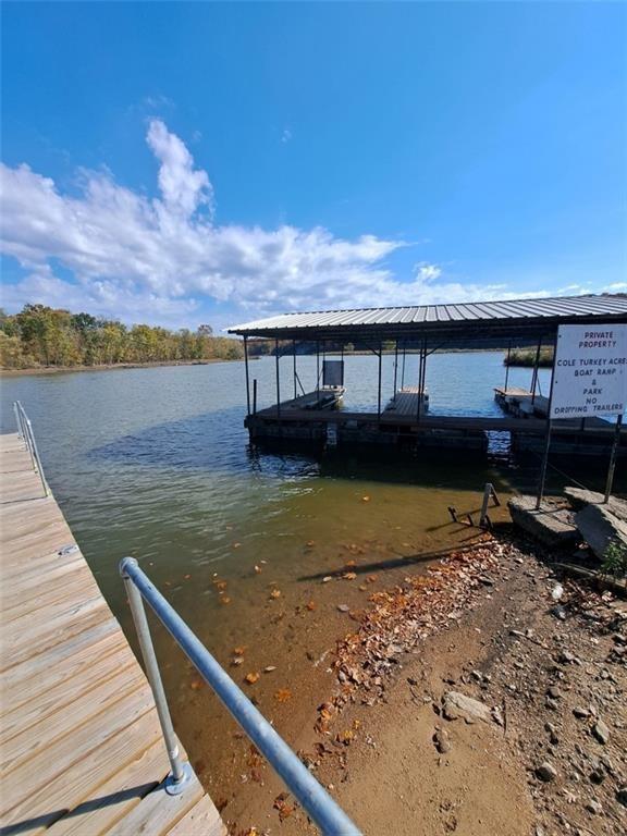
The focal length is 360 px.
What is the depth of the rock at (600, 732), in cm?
260.0
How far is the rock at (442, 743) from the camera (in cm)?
270.9
